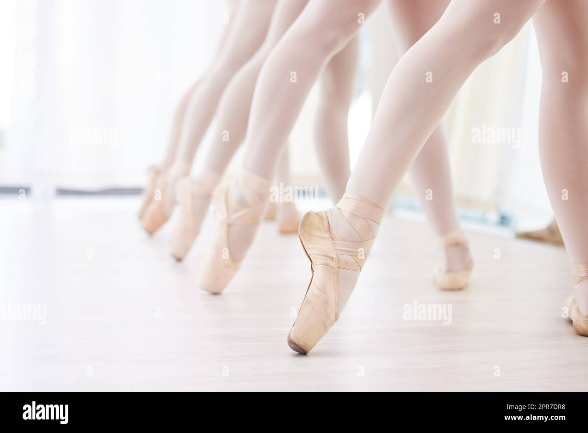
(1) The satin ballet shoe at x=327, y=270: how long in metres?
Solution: Best guess, 0.23 meters.
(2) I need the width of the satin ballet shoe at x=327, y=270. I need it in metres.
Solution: Somewhere near 0.08 meters.
